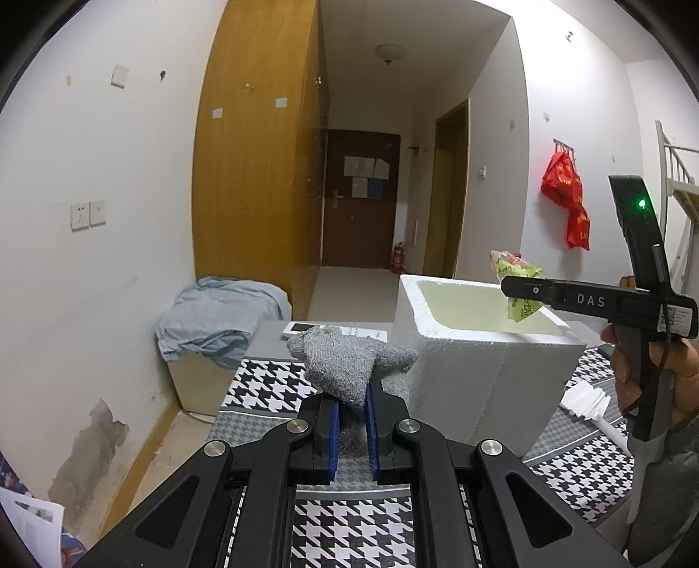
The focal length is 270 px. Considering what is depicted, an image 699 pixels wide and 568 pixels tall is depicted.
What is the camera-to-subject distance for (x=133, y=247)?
79.0cm

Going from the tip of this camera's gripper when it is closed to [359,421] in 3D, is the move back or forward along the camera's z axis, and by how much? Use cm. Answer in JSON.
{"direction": "back", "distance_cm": 2.7}

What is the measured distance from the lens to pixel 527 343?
181 mm

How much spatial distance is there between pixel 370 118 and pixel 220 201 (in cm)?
304.9

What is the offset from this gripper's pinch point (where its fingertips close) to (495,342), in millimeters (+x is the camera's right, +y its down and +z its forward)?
(110, -6, 53)

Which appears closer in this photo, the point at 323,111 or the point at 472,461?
the point at 472,461

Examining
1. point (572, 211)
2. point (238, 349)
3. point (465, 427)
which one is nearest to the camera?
point (465, 427)

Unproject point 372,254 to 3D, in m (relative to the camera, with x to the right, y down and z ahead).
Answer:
(0.319, -0.733, 3.964)

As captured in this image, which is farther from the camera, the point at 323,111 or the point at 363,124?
the point at 363,124

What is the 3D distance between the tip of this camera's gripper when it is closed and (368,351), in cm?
2.7

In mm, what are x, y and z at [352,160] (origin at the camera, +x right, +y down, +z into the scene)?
(12, -2036, 3435)

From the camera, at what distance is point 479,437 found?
0.222m

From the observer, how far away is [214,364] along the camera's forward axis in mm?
990

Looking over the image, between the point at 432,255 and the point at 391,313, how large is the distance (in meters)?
0.896

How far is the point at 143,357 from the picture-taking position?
0.880 meters

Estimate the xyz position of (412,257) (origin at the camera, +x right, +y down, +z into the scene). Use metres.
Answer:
(0.798, -0.611, 3.442)

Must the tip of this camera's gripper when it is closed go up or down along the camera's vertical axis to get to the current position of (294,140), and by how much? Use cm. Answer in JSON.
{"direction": "up", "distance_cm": 85.8}

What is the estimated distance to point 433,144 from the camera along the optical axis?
2.517 meters

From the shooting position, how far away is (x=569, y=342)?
182mm

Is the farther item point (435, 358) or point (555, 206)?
point (555, 206)

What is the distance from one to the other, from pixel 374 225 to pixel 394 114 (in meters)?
1.750

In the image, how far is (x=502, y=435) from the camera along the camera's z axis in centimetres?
22.1

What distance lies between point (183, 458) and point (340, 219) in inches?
137.86

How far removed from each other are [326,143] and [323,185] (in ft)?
2.135

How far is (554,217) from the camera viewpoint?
1.224m

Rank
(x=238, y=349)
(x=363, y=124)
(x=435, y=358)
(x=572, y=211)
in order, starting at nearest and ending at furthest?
(x=435, y=358)
(x=238, y=349)
(x=572, y=211)
(x=363, y=124)

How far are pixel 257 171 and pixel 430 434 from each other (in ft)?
4.678
